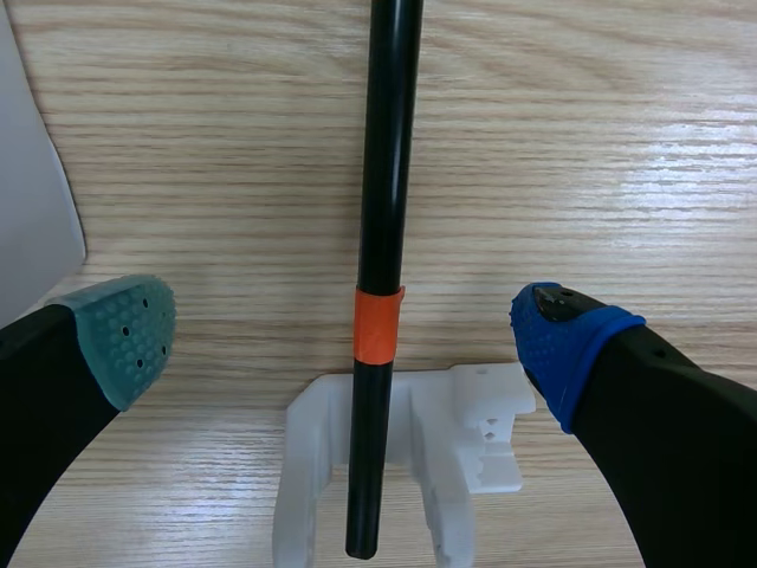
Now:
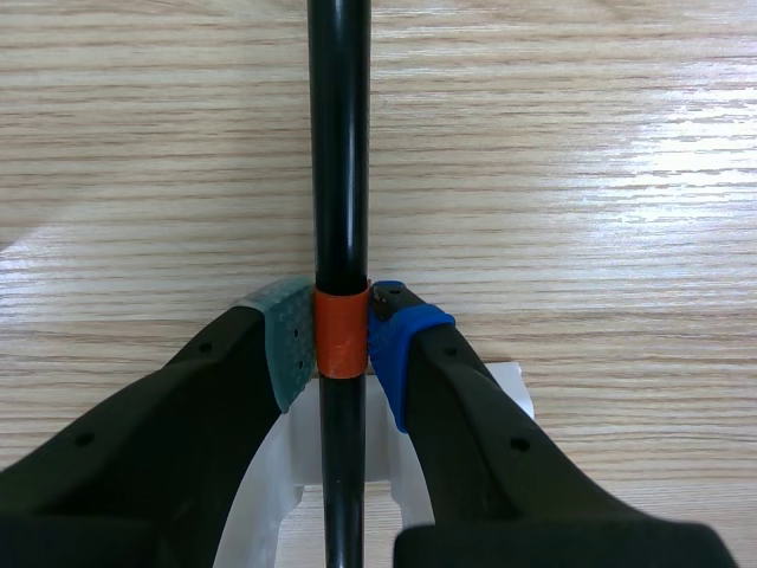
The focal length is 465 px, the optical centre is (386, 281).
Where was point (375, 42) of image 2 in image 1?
[419, 97]
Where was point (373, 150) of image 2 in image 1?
[411, 184]
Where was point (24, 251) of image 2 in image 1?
[110, 259]
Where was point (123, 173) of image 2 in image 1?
[202, 196]
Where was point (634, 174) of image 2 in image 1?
[622, 209]
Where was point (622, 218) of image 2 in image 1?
[612, 244]
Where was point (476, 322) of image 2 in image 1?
[487, 328]
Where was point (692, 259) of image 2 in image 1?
[668, 280]
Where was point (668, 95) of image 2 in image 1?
[650, 148]
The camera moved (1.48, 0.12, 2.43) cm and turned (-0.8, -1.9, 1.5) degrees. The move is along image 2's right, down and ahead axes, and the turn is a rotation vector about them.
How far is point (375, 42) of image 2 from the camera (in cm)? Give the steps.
Match in image 1: (419, 97)
Lens distortion: small
Without the rotation = (419, 97) rotated by (0.8, 1.9, -1.5) degrees = (430, 88)
Disparity in x = 430 − 375 = 55 px
Pixels from centre = 430 − 386 = 44 px
Depth = (focal length × move right − pixels from centre × move ahead) ÷ disparity = (465 × 1.48 − 44 × 2.43) ÷ 55 = (688.2 − 106.92) ÷ 55 = 581.28 ÷ 55 = 10.6 cm
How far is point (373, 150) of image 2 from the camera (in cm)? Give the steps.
Match in image 1: (411, 184)
Lens distortion: small
Without the rotation = (411, 184) rotated by (0.8, 1.9, -1.5) degrees = (424, 176)
Disparity in x = 424 − 373 = 51 px
Pixels from centre = 424 − 386 = 38 px
Depth = (focal length × move right − pixels from centre × move ahead) ÷ disparity = (465 × 1.48 − 38 × 2.43) ÷ 51 = (688.2 − 92.34) ÷ 51 = 595.86 ÷ 51 = 11.7 cm
